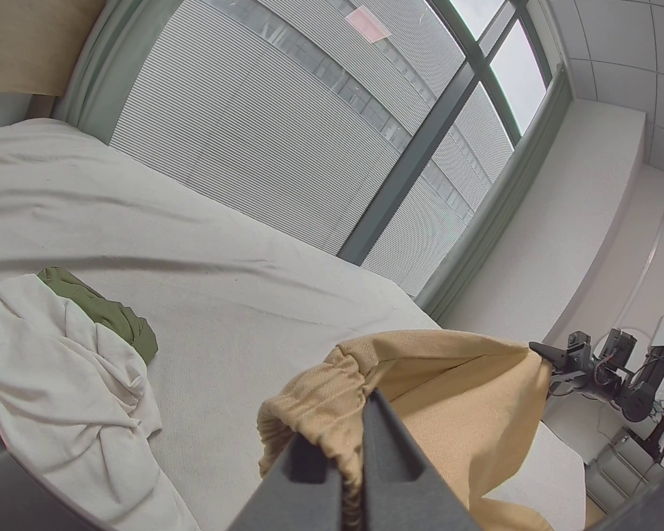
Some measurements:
Input: Which is nearer to us in this shot, the spot at 167,451 or the spot at 209,371?
A. the spot at 167,451
B. the spot at 209,371
Output: A.
Input: Estimate how far from the lens the spot at 184,394 is.
A. 0.11 m
B. 0.24 m
Output: B.
Input: How far away does the spot at 371,36 sit from the point where this was shot?
A. 0.28 m
B. 0.98 m
C. 0.53 m
Output: B.
Input: Quick one: depth of the spot at 196,423?
A. 0.22 m
B. 0.36 m
C. 0.13 m
Output: A.
Input: From where the camera stands, is the spot at 310,324 or the spot at 373,130 closer?
A. the spot at 310,324
B. the spot at 373,130
Output: A.
